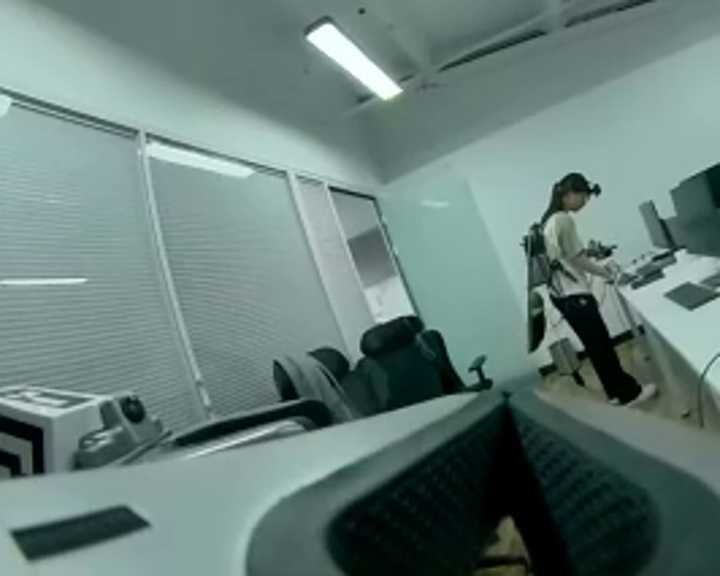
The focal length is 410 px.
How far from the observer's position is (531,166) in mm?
3595

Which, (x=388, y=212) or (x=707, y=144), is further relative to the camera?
(x=388, y=212)

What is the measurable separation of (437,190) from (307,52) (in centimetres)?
185.3

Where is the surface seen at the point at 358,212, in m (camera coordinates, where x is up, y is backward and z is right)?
(0.690, -3.862, -0.028)

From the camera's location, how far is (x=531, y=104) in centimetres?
356.6

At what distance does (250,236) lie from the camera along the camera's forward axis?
2.46m

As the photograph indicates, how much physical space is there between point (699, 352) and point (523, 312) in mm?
2957

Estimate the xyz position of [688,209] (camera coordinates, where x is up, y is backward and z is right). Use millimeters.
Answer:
(264, -1264, 1300)

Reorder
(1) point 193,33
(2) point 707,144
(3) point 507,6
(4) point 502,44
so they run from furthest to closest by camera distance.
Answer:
(4) point 502,44 → (3) point 507,6 → (2) point 707,144 → (1) point 193,33

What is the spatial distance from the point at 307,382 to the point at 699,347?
146.1cm

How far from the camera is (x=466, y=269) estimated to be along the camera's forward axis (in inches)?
154.75

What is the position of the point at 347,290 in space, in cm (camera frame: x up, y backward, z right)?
(-2.0, -314.0, -8.9)

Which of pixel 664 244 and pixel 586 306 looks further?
pixel 586 306

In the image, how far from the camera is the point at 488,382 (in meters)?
2.83

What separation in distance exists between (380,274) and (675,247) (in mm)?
2520

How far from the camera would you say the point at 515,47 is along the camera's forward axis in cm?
362.2

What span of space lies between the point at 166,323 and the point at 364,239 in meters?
2.21

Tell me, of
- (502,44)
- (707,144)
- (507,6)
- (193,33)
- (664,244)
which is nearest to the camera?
(664,244)

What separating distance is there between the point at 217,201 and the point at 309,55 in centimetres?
209.1

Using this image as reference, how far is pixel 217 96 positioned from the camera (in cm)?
254.7

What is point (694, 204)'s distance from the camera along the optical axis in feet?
3.88

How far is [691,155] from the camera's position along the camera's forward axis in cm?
280.0
